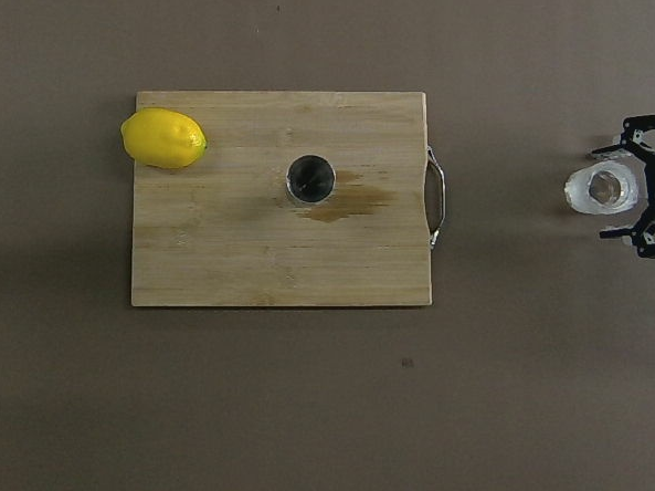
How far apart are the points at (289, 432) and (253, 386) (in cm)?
6.4
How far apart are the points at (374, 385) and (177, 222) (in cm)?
28.7
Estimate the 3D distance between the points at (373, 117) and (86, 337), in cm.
40.9
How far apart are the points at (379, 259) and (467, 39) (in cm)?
28.2
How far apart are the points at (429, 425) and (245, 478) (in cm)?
21.1
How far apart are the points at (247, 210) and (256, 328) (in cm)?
13.4
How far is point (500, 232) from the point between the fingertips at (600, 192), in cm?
12.4
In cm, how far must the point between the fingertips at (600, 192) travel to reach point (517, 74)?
16.6
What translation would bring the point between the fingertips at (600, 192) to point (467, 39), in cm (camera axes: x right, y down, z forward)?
-14.6, -18.1, 2.6
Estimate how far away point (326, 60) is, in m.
0.90
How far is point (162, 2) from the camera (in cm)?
90.4
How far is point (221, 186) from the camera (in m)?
0.86
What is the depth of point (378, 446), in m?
0.84
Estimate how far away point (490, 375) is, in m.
0.85
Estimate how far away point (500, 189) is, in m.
0.88
